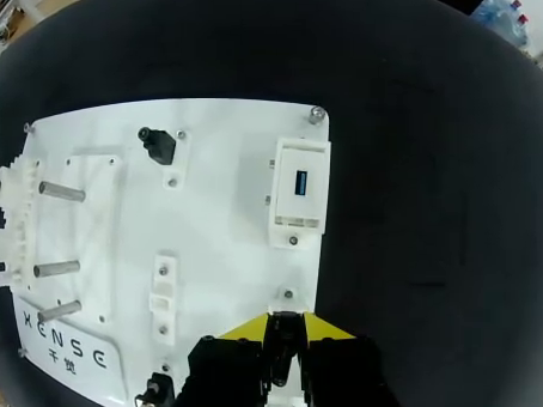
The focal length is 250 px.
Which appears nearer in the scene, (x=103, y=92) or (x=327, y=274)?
(x=327, y=274)

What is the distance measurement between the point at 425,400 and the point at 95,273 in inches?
10.75

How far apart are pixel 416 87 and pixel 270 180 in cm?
14.0

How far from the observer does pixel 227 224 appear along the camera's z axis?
0.486 ft

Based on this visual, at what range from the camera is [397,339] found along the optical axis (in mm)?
140

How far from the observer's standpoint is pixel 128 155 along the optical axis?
0.512 feet

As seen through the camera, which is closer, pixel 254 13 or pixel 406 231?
pixel 406 231

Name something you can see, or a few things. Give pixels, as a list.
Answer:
- small dark Ethernet plug [284,345]

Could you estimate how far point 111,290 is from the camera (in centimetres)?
14.3

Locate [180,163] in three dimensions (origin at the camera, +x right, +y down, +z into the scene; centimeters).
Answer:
(-5.8, -2.6, 15.3)

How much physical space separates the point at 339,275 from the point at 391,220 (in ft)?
0.164

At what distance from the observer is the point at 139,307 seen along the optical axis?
0.468 feet

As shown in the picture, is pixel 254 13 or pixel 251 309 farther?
pixel 254 13

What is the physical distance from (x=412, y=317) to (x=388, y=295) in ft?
0.091

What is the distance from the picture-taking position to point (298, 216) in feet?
0.418

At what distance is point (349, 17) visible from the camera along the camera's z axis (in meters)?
0.175

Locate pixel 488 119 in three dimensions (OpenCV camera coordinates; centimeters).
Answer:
(19.4, -8.5, 15.9)

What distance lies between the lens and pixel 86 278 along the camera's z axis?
142mm
